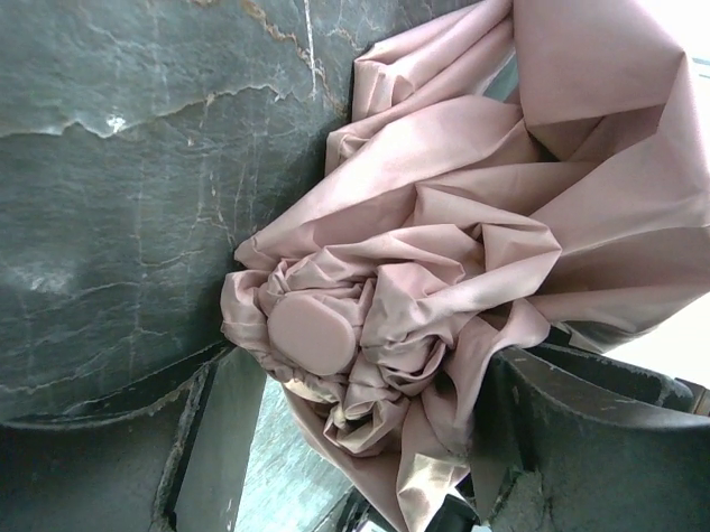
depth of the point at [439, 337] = 12.3 cm
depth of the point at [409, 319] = 11.2 cm
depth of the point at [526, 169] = 15.6 cm
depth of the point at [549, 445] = 7.3 cm
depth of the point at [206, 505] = 9.5 cm
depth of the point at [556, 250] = 13.1 cm
